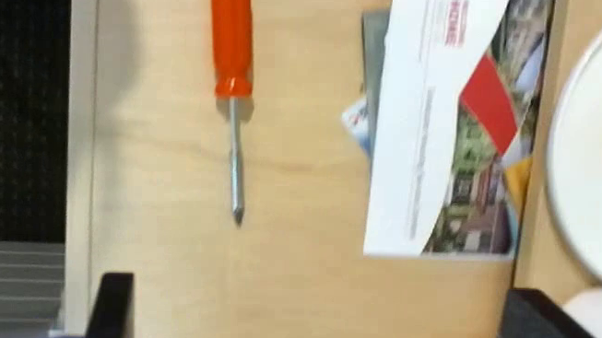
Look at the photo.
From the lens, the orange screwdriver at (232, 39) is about 512 millimeters away.
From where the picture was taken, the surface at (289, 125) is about 548 millimeters away.
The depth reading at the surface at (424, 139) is 580 millimeters.
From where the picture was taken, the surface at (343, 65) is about 554 millimeters away.
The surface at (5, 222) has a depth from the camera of 1180 millimeters.
